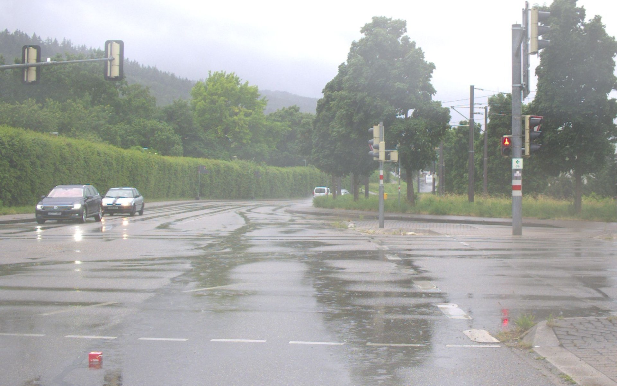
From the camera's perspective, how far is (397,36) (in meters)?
53.0

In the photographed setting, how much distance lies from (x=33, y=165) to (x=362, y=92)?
1655 cm

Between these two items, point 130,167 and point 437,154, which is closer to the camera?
point 437,154

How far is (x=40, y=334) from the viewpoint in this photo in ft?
35.1

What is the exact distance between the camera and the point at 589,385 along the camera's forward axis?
813 centimetres

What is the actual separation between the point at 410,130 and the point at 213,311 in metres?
40.1

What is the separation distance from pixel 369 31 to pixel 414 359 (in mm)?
46423

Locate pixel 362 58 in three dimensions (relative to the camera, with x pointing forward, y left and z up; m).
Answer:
(64.67, -3.32, 7.62)

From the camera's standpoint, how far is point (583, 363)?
29.8 feet

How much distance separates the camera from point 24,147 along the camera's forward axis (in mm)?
53431

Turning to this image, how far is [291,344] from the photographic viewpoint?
10152 mm

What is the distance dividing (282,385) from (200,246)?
16.7 metres

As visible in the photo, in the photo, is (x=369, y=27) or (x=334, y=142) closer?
(x=369, y=27)

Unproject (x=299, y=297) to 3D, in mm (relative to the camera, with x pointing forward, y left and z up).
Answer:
(14140, 83, -1376)

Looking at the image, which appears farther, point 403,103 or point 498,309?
point 403,103

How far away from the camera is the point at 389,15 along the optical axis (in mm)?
54469

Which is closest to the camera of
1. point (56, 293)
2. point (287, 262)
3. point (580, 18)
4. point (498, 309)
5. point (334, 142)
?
point (498, 309)

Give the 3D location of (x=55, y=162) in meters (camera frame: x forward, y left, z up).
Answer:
(57.22, 13.05, 1.37)

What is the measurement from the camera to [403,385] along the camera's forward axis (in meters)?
8.14

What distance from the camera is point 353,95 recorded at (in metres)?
53.0

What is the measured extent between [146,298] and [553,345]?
607 cm

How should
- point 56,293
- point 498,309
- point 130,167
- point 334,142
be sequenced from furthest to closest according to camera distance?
point 130,167
point 334,142
point 56,293
point 498,309

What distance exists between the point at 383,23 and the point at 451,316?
4330cm
